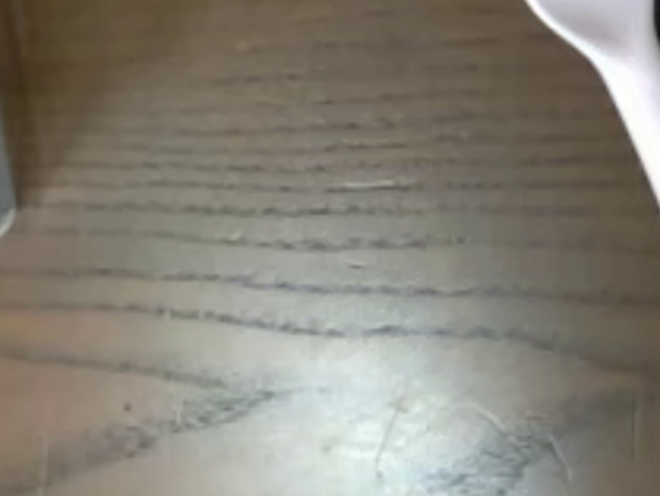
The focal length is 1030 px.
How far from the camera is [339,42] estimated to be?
20.9 cm

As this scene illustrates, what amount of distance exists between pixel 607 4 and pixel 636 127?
0.03 metres

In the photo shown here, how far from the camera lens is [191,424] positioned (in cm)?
24.5

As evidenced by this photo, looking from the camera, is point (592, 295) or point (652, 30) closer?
point (652, 30)

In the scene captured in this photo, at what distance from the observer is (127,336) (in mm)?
241

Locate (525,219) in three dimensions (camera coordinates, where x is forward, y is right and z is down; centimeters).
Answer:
(21.3, 4.2, -0.6)

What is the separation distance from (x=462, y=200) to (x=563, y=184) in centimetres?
2.1

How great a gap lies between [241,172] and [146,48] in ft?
0.11

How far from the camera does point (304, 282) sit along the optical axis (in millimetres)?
228

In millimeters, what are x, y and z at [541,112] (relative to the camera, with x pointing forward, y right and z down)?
(205, 43, -28)

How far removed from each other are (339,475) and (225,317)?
0.151ft

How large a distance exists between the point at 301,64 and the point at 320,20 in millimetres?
10

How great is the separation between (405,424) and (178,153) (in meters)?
0.08

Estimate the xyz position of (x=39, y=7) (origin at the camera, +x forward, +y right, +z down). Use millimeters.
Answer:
(220, -60, -51)

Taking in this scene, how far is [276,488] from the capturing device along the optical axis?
246mm

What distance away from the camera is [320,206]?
0.22 m

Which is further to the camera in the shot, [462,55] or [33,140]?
[33,140]

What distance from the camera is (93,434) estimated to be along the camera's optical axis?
0.826 feet

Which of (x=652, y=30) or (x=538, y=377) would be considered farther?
(x=538, y=377)

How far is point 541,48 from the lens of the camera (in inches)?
7.90

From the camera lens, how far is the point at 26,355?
248 mm
